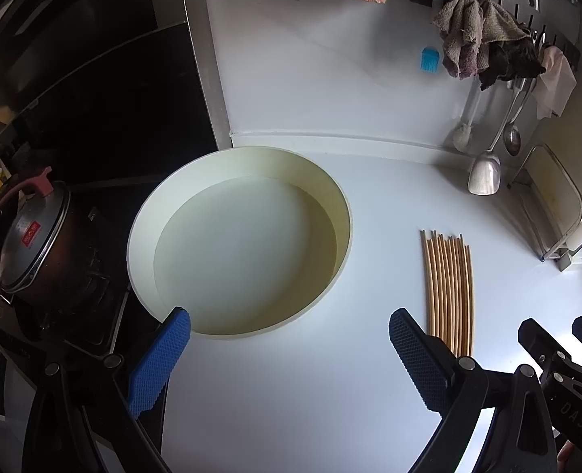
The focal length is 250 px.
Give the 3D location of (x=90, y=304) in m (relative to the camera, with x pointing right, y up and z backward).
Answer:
(-0.305, -0.102, -0.277)

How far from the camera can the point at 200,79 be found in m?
0.30

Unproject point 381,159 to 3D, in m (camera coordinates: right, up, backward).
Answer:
(0.182, 0.157, -0.466)

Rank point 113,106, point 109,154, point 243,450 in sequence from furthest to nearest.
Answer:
1. point 109,154
2. point 113,106
3. point 243,450

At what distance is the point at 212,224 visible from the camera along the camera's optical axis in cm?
34.9

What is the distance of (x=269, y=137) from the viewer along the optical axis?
45.7 centimetres

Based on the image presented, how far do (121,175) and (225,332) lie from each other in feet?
1.42

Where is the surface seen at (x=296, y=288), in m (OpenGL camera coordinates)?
(0.006, -0.061, -0.291)

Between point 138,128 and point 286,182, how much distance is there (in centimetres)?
29.0

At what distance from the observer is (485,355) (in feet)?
0.78

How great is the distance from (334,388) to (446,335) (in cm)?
16.0

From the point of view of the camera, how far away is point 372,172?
0.44 meters

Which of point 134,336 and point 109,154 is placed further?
point 109,154

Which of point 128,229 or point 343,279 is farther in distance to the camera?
point 128,229

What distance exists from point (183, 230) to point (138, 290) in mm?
132

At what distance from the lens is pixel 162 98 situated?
0.31 m

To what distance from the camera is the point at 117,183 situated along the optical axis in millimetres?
460

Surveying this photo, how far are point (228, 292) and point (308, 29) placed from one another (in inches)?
15.74

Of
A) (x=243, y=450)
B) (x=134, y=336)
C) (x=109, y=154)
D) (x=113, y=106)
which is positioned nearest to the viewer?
(x=243, y=450)

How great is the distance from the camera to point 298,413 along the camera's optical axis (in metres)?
0.23

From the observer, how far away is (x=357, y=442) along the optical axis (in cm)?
19.9

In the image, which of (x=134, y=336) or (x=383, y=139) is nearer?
(x=134, y=336)

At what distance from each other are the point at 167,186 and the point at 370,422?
0.41 m
